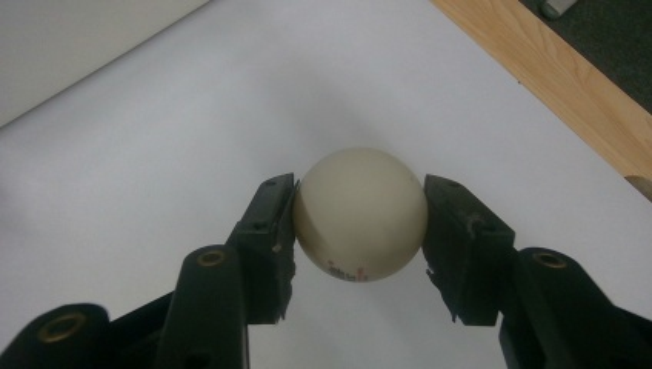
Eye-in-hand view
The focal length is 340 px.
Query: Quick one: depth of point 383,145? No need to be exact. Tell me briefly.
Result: Point 383,145 sits about 26 cm away.
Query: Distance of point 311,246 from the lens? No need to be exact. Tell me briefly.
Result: 9 cm from the camera.
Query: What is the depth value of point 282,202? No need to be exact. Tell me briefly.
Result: Its depth is about 9 cm.
